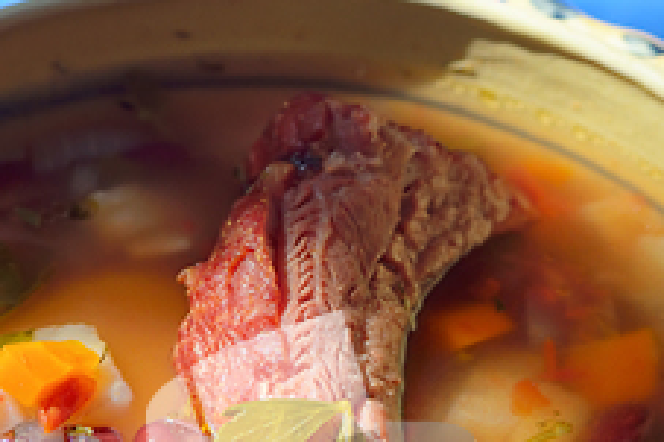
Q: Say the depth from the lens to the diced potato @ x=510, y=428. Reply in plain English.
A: The camera sees the diced potato @ x=510, y=428 at a depth of 0.375 m.
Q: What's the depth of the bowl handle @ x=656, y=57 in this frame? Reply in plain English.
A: The distance between the camera and the bowl handle @ x=656, y=57 comes out to 0.391 m.
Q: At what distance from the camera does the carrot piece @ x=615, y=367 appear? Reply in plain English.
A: The carrot piece @ x=615, y=367 appears at a camera distance of 0.388 m.
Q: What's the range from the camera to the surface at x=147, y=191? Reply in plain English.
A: From the lens, the surface at x=147, y=191 is about 0.404 m away.
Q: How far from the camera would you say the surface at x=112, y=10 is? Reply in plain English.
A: Relative to the camera, the surface at x=112, y=10 sits at a depth of 0.387 m.
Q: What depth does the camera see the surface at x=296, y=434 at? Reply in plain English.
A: Relative to the camera, the surface at x=296, y=434 sits at a depth of 0.356 m.
